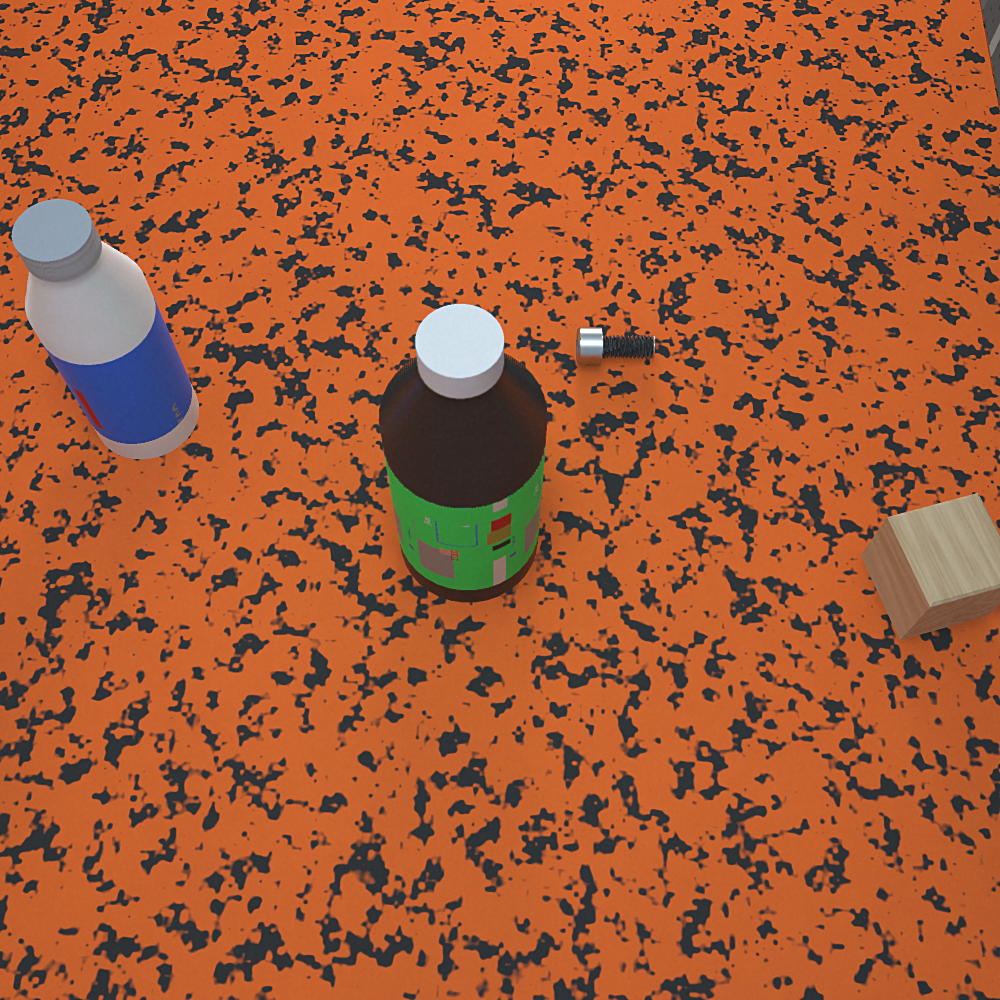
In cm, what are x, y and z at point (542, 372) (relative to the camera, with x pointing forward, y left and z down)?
(57.8, -2.1, -6.3)

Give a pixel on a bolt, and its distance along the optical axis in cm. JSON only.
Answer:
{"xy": [610, 346], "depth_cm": 56.9}

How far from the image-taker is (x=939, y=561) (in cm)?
48.7

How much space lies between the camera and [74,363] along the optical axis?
48.2 cm

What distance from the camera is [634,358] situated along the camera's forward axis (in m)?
0.576

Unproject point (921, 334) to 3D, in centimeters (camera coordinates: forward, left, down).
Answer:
(58.9, -21.2, -8.3)

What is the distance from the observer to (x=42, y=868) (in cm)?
47.1

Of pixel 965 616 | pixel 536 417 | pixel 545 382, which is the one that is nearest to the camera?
pixel 536 417

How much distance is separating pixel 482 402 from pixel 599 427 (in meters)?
0.167

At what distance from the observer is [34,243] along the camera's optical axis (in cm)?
44.1

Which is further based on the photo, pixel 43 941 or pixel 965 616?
pixel 965 616

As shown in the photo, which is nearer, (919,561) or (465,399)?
(465,399)

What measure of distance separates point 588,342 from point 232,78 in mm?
274

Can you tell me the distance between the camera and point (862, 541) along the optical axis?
53.7cm

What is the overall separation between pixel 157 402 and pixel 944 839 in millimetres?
384

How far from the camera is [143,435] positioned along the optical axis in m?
0.537

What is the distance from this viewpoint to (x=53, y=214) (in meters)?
0.447

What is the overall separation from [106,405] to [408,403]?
0.168m
